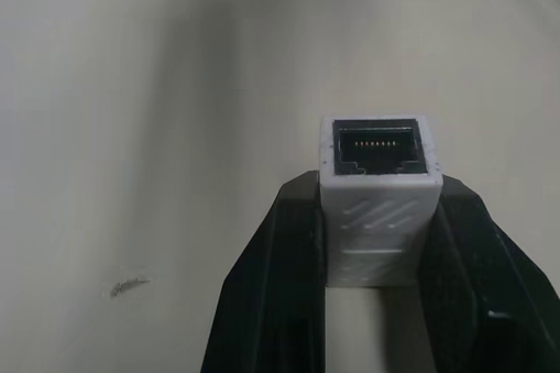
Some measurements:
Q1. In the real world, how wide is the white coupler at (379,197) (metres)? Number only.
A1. 0.020

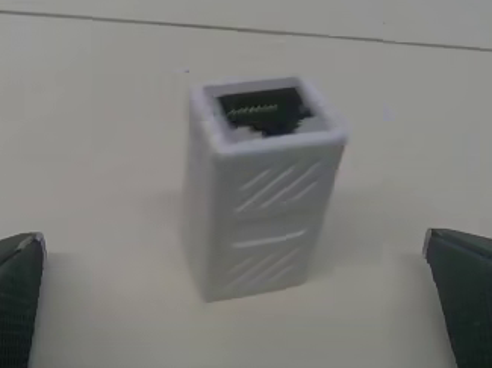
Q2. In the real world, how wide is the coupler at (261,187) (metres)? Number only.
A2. 0.022

